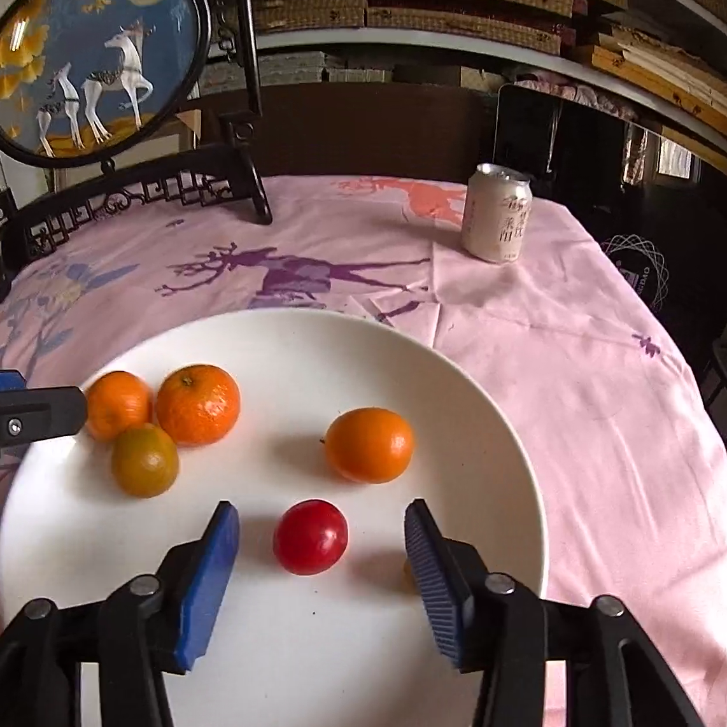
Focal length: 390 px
[request] Is the red cherry tomato's width under 1.3cm?
[reply] No.
[request] Can you tell me which is farther away, the white plate or the black carved stand?
[reply] The black carved stand lies farther out.
[request] In this picture, how far from the camera is the drink can?
[reply] The drink can sits about 29.7cm away.
[request] How far is the drink can at column 497, row 205 to the red cherry tomato at column 310, row 536?
[reply] roughly 32.4cm
